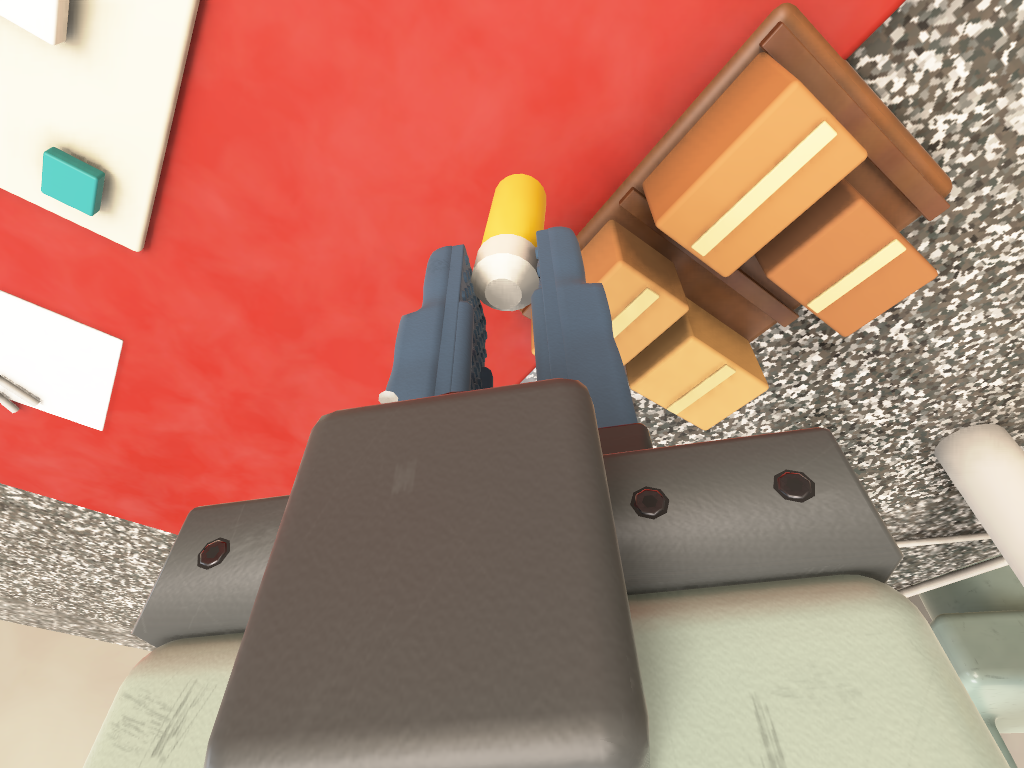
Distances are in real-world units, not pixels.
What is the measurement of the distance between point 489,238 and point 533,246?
0.041ft

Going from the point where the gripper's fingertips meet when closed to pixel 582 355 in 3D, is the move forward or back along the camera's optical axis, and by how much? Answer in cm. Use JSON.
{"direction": "back", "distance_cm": 5.1}

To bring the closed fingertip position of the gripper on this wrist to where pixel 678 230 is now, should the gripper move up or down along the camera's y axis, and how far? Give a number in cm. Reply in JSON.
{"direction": "up", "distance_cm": 4.7}

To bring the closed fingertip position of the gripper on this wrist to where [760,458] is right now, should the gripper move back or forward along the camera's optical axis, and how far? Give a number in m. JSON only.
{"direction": "back", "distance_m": 0.085}

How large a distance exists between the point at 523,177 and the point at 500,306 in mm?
54

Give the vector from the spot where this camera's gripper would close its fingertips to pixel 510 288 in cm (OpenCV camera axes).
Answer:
(0.0, 0.5, -1.4)

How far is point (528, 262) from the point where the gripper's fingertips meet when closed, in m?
0.015

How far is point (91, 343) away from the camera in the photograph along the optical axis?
0.402 meters

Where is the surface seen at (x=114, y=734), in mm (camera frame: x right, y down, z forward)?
(-45, 39, 60)

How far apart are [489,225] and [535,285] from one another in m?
0.027

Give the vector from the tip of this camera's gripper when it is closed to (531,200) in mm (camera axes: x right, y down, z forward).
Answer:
(7, -26, 10)

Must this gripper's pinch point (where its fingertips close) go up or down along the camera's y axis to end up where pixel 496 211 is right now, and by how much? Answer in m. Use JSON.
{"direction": "up", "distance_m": 0.021}

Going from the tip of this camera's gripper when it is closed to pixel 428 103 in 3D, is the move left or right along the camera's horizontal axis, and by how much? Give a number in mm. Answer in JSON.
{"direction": "left", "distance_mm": 43}

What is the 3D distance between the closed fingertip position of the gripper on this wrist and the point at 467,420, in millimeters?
107

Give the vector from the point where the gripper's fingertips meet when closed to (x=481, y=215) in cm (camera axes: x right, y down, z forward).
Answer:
(-1.8, -7.2, 16.8)

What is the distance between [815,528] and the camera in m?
0.062

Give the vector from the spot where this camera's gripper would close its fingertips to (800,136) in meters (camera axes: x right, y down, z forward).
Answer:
(0.128, -0.079, 0.080)

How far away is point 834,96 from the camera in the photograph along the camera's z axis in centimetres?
26.5

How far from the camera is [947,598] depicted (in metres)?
0.844

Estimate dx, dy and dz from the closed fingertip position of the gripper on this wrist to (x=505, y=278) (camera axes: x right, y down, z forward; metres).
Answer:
(-0.001, 0.003, -0.016)
